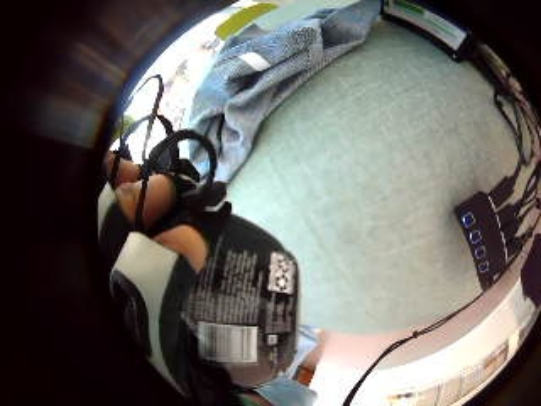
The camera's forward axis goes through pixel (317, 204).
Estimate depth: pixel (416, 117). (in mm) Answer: 84
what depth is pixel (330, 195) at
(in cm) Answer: 13.7
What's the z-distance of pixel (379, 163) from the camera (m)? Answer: 0.111
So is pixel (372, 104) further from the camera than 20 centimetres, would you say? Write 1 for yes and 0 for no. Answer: 0
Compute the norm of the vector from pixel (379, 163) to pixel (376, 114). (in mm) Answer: 46
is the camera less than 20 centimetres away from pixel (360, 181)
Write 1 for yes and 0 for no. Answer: 1
